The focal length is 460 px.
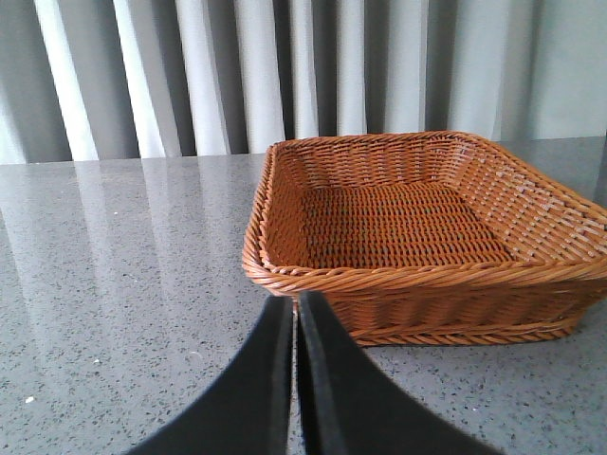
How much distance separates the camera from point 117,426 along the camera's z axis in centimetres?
24.8

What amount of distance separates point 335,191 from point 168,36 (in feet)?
1.321

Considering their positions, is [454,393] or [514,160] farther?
[514,160]

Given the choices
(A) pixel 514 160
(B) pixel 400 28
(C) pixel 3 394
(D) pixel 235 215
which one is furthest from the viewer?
(B) pixel 400 28

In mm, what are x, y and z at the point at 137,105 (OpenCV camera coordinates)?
(-264, -160, 743)

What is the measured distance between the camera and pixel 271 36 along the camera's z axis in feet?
2.362

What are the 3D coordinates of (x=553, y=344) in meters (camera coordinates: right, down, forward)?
(0.153, 0.085, 0.288)

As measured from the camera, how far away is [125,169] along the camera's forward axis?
723 millimetres

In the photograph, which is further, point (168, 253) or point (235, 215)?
point (235, 215)

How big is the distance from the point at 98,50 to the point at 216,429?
2.594ft

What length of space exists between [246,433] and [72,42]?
0.780 metres

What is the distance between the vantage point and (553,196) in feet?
1.178

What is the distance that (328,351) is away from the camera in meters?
0.083

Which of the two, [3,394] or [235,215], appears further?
[235,215]

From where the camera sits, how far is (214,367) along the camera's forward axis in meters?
0.286

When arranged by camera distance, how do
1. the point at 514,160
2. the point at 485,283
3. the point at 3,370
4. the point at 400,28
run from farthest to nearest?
the point at 400,28 > the point at 514,160 > the point at 3,370 > the point at 485,283

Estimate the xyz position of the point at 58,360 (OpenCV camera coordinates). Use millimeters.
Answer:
(-158, 99, 301)

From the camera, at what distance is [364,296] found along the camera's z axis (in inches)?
9.68

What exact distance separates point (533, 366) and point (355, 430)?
0.829 ft

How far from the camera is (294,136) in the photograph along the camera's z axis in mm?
793

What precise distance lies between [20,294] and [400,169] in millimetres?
402

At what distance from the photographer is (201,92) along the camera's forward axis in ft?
2.440

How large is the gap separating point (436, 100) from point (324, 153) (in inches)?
12.94
